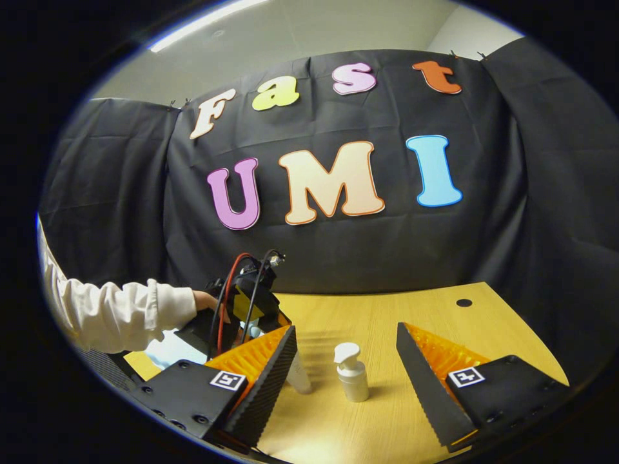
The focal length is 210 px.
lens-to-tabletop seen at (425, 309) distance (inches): 20.9
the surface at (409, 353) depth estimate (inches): 4.0
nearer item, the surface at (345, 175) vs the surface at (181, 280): surface at (345, 175)
